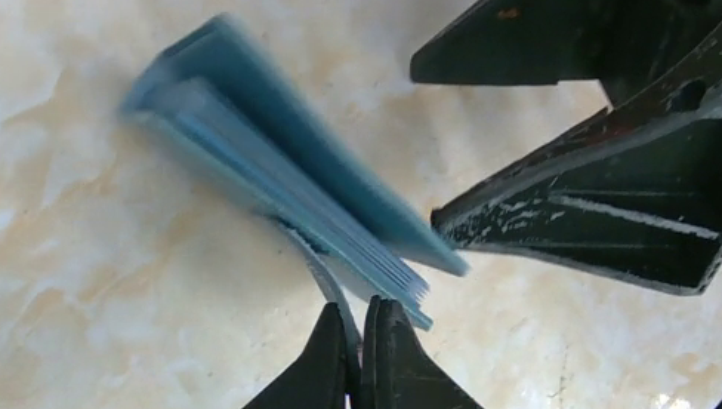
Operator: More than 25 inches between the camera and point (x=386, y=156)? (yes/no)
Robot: No.
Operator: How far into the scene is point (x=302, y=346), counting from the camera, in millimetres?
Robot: Point (x=302, y=346) sits about 249 millimetres away.
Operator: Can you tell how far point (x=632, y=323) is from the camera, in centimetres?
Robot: Its depth is about 36.0 centimetres.
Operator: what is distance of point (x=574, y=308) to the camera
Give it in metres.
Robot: The depth is 0.335 metres.
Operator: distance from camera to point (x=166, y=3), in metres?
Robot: The camera is 0.230 metres from point (x=166, y=3).
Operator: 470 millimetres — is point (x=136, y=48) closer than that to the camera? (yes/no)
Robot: Yes.
